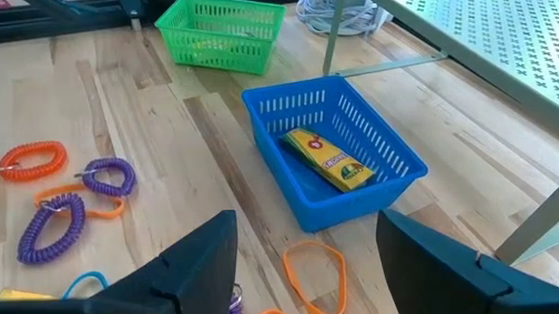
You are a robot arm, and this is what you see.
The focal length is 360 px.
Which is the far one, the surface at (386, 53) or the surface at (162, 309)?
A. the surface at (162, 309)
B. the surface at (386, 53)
B.
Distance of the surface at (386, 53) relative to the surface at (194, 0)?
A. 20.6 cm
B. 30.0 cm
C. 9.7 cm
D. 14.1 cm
B.
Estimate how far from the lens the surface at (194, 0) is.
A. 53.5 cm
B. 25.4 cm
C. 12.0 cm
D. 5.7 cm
A.
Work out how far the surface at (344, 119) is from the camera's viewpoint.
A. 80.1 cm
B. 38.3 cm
B.
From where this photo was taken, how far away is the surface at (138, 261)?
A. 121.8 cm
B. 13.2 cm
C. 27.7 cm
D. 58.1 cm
C.
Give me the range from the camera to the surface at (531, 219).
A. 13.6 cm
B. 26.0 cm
B.
